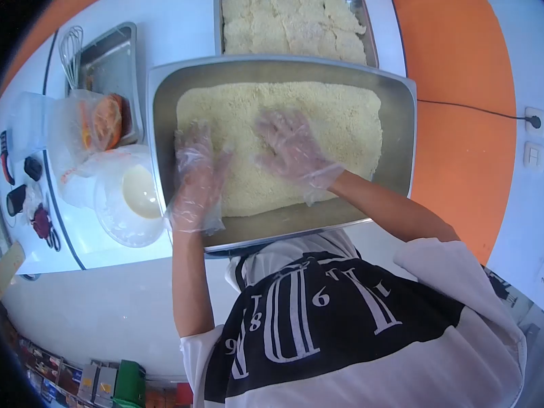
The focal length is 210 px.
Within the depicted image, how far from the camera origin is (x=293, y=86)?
0.404 metres

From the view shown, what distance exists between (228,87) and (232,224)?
28.5cm

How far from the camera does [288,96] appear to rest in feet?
1.367

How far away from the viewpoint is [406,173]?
0.408 metres

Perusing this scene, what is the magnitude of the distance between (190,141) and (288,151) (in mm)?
183

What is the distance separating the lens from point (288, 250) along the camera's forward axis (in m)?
0.462

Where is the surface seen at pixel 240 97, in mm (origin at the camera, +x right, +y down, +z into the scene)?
(-70, -221, 392)

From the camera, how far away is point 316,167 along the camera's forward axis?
39.5cm

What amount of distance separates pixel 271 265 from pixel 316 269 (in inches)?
6.07

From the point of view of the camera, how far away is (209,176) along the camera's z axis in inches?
12.73

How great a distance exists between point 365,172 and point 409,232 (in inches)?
10.63

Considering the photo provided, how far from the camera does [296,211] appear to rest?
441 mm

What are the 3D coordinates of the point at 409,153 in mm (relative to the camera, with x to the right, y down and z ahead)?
(309, -118, 390)

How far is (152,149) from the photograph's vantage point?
0.280 m

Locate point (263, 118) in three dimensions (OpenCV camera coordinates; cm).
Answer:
(-2.1, -17.7, 40.7)

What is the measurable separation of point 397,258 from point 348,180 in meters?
0.173

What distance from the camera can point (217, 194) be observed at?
1.086 feet

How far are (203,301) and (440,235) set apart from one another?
1.354 feet
